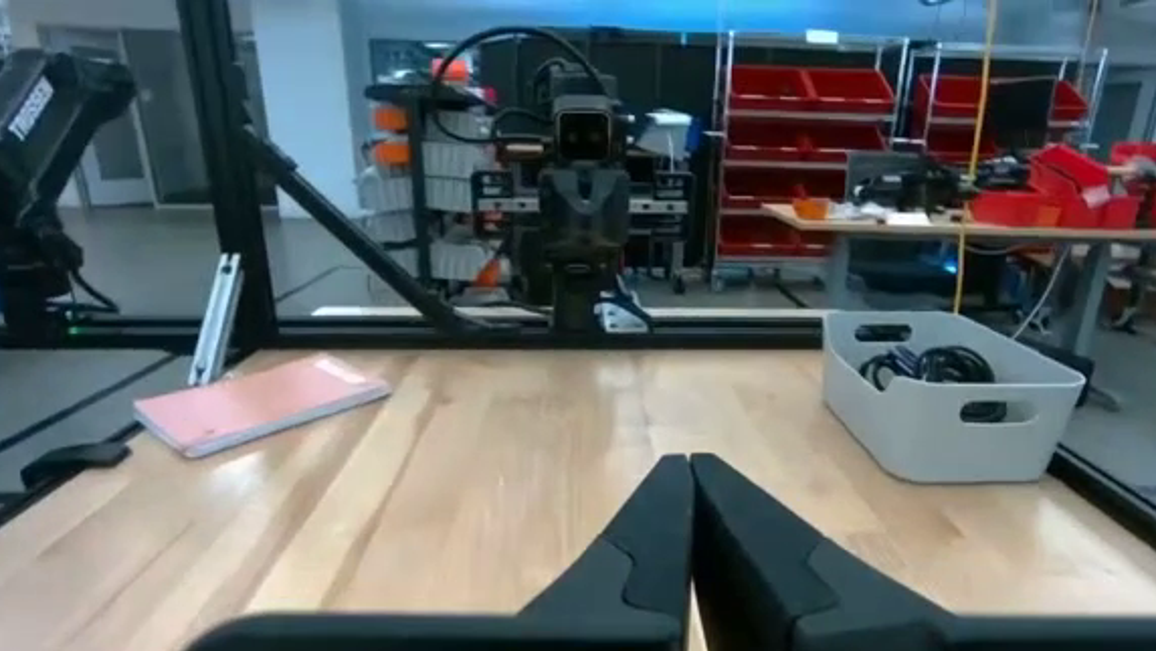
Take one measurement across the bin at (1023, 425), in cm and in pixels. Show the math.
True size ~ 19.2 cm
Opposite edges: (823, 398), (1078, 398)
Size in pixels = 1078 - 823 = 255 px
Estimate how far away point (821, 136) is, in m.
4.050
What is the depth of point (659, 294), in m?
4.223
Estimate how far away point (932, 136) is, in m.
4.076
